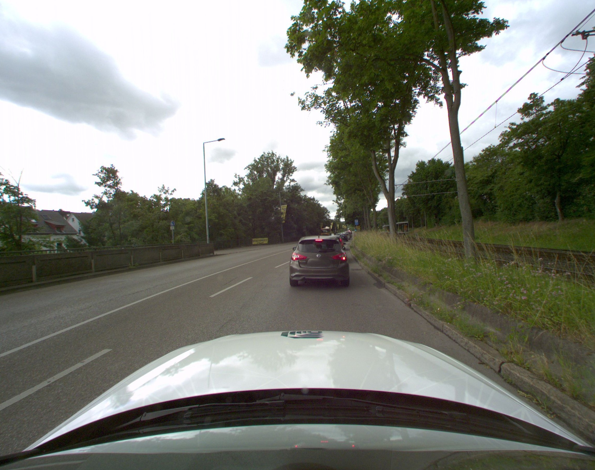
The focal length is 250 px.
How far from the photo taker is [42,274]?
28.1ft

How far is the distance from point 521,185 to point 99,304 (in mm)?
31696

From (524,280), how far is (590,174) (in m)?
20.3

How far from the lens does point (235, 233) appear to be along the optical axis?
127ft

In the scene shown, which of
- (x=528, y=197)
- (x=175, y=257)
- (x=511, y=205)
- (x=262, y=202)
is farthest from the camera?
(x=262, y=202)

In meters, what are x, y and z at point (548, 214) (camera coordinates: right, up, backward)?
(20.04, 1.60, -20.19)

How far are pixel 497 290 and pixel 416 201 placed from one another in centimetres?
5052

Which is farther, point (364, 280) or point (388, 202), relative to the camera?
point (388, 202)

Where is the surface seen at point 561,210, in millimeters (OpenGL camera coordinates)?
(19681, 1810, -18792)

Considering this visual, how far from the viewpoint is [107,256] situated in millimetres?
11206

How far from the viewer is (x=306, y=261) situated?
7.15m

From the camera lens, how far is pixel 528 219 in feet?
74.2

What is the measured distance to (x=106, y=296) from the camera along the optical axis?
6734 millimetres

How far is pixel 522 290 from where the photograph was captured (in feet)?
10.5

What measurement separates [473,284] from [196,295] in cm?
609

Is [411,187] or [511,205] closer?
[511,205]

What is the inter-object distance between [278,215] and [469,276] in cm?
4241

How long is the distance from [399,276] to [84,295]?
28.7 ft

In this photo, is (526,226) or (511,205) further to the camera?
(511,205)

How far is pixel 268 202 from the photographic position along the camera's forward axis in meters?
46.4

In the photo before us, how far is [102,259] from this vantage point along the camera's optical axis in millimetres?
10928

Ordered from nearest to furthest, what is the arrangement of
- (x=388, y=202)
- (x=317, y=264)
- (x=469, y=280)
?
(x=469, y=280) → (x=317, y=264) → (x=388, y=202)

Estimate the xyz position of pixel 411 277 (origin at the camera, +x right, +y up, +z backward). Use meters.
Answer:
(2.80, -1.04, -6.22)
